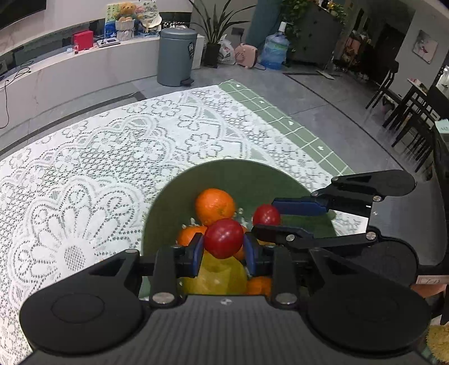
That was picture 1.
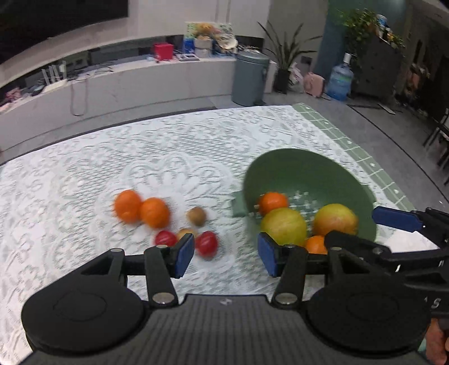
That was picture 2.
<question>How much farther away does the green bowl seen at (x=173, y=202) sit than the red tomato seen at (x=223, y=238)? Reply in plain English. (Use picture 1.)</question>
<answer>Along the optical axis, the green bowl seen at (x=173, y=202) is offset behind the red tomato seen at (x=223, y=238) by 6.5 centimeters.</answer>
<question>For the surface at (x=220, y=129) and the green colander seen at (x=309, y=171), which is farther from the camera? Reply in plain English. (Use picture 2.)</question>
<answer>Looking at the surface at (x=220, y=129) and the green colander seen at (x=309, y=171), the one further back is the surface at (x=220, y=129).</answer>
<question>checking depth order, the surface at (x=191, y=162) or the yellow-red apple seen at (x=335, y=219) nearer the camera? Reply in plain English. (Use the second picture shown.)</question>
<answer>Weighing the surface at (x=191, y=162) against the yellow-red apple seen at (x=335, y=219) for camera distance, the nearer is the yellow-red apple seen at (x=335, y=219).</answer>
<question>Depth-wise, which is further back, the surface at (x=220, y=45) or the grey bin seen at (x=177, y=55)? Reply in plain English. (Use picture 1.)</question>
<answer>Comparing how far the surface at (x=220, y=45) and the grey bin seen at (x=177, y=55) are from the camera, the farther is the surface at (x=220, y=45).</answer>
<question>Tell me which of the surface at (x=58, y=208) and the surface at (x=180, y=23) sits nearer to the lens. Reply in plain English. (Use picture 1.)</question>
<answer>Of the surface at (x=58, y=208) and the surface at (x=180, y=23), the one in front from the camera's view is the surface at (x=58, y=208).</answer>
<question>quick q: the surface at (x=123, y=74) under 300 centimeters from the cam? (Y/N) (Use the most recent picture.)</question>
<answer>Y.</answer>
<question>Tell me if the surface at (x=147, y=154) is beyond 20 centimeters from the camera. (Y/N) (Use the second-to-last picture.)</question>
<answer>Y.</answer>
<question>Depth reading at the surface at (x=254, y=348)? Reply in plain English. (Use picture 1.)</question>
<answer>The range from the camera to the surface at (x=254, y=348) is 4.0 centimeters.</answer>
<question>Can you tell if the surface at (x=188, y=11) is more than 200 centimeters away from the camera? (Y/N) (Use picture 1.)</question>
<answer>N.</answer>
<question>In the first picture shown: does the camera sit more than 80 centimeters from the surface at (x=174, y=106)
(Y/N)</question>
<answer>N.</answer>
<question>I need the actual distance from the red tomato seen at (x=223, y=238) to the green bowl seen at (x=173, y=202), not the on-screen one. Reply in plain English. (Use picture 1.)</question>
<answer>Taking depth into account, the red tomato seen at (x=223, y=238) and the green bowl seen at (x=173, y=202) are 8.5 centimeters apart.</answer>
